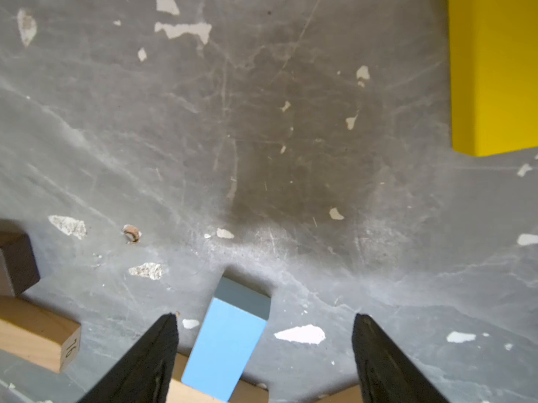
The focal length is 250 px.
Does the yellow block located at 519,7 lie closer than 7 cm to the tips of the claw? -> No
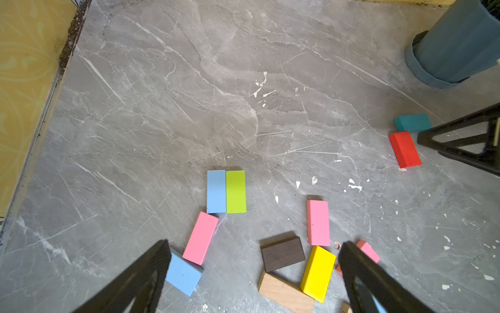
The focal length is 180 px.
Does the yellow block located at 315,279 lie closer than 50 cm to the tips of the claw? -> Yes
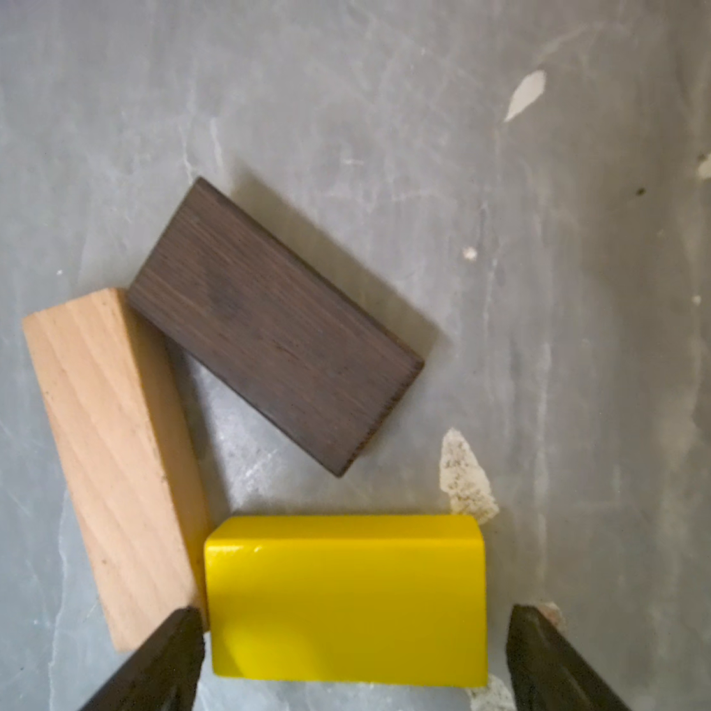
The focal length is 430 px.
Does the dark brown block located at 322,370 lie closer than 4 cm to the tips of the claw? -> No
